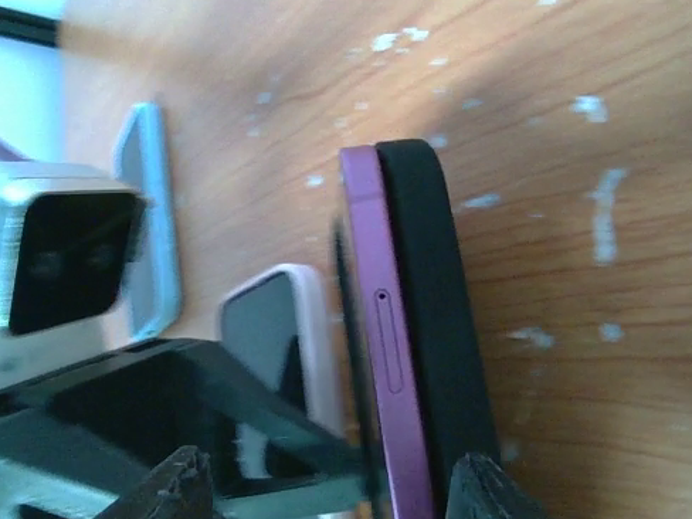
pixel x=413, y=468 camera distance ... 94 millimetres.
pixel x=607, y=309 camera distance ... 117 millimetres.
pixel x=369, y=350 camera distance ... 100 millimetres.
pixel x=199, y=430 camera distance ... 186 millimetres.
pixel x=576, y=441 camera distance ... 121 millimetres.
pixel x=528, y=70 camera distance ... 136 millimetres.
